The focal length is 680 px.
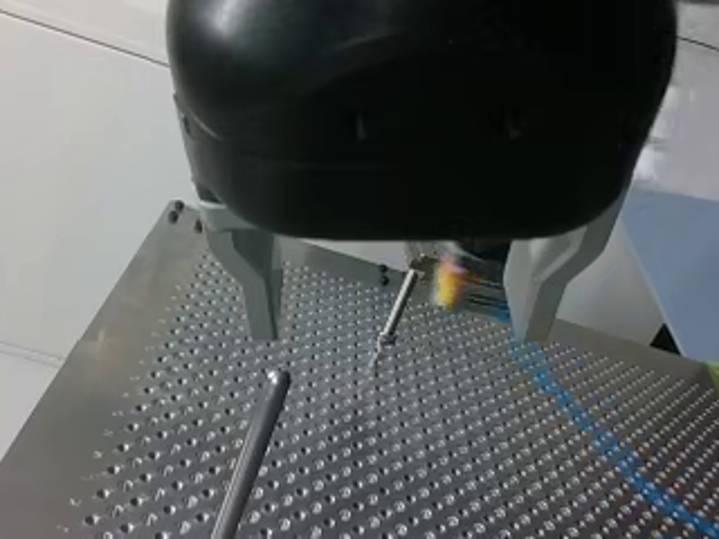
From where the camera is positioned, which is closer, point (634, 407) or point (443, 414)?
point (443, 414)

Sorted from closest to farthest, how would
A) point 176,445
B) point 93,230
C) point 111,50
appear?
point 176,445 < point 111,50 < point 93,230

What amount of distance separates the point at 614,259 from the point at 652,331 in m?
0.191

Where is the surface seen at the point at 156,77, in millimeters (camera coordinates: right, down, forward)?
(-339, -319, 1144)

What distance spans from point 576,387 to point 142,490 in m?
0.465

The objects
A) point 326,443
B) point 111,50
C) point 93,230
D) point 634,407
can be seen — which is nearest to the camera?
point 326,443

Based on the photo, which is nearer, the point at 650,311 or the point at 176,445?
the point at 176,445

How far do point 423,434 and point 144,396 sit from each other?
0.221m

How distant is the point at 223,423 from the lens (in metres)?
0.485

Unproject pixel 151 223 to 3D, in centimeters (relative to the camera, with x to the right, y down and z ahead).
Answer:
(-38.7, -8.6, 127.0)

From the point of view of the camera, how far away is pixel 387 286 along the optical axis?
0.762 metres

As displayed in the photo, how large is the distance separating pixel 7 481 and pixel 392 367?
334mm

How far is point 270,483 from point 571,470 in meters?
0.273

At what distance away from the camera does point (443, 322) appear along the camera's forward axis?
734mm

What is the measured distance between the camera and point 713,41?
1304 mm

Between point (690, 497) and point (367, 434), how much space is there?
30.5cm

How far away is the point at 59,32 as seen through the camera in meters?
1.114

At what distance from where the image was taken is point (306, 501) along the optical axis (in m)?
0.447

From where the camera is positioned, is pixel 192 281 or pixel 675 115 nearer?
pixel 192 281

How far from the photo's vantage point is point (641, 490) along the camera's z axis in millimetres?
588

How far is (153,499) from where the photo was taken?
40.8cm

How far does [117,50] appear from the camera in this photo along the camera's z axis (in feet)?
3.698

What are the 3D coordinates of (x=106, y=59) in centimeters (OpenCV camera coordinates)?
(-41.6, -34.5, 113.1)
